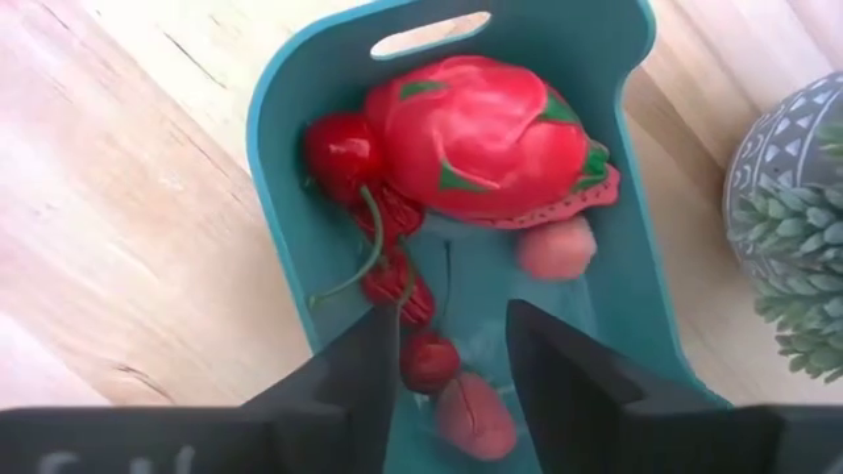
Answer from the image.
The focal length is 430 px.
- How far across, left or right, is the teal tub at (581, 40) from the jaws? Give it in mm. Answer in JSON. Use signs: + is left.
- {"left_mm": -35}
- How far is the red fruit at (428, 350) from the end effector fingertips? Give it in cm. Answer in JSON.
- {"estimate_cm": 3.3}
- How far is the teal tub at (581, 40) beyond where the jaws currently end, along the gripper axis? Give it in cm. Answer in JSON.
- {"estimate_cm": 3.4}
